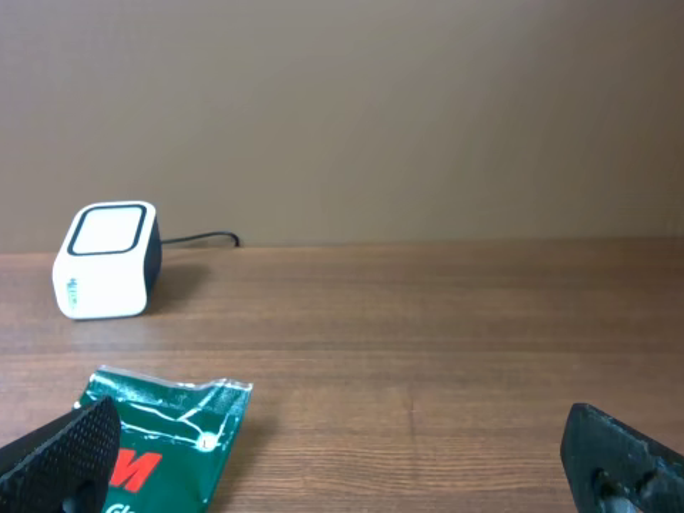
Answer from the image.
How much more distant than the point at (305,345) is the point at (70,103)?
approx. 11.6 cm
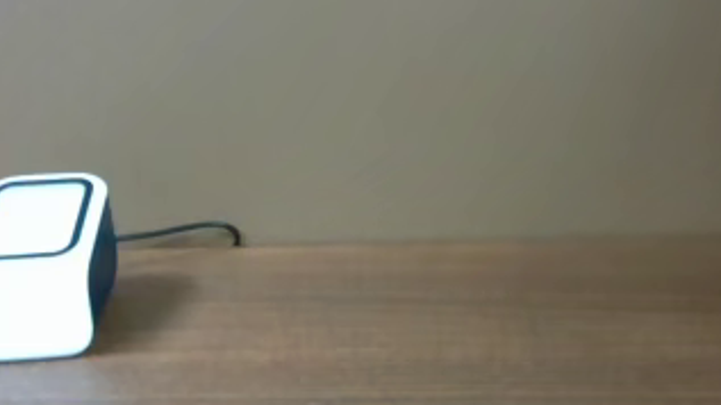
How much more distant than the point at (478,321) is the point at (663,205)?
approx. 10.9 cm
